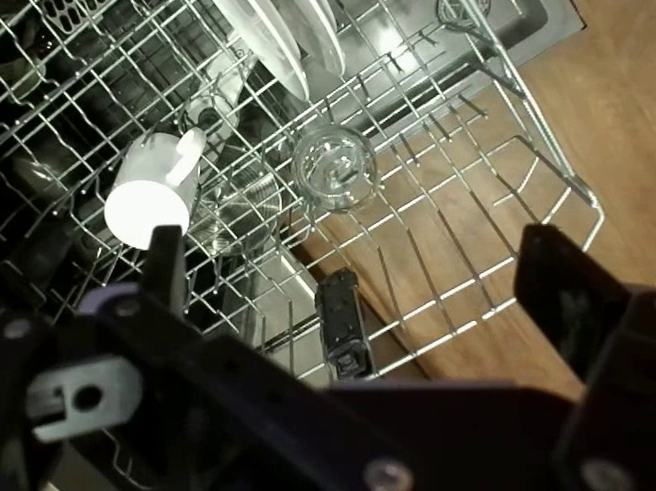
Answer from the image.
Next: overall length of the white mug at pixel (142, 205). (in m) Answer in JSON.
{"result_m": 0.122}
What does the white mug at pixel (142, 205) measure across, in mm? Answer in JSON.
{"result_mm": 77}
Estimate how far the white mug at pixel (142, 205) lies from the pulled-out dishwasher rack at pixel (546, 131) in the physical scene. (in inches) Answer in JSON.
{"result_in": 14.0}
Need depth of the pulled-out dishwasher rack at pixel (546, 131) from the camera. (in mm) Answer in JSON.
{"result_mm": 508}
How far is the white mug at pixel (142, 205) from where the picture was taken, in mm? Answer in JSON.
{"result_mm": 579}
